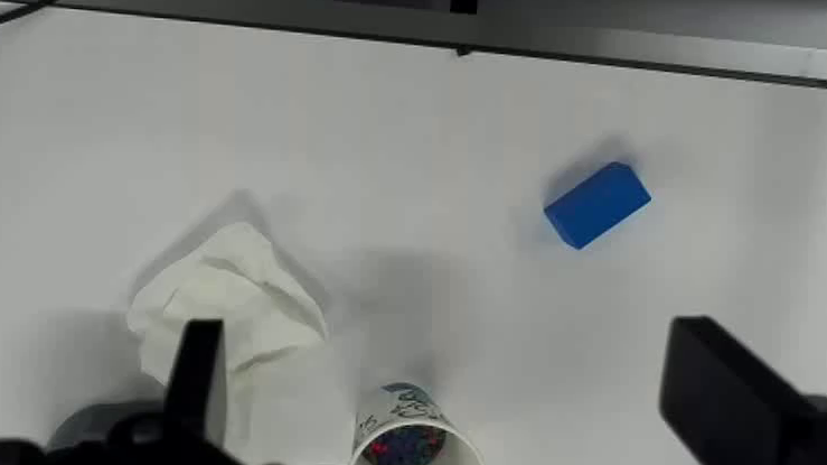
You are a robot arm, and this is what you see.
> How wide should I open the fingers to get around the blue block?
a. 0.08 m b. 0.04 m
b
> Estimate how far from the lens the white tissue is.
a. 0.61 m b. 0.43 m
a
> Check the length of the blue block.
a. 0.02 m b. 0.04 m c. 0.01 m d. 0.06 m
d
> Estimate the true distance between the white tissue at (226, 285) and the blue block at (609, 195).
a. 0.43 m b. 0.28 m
b
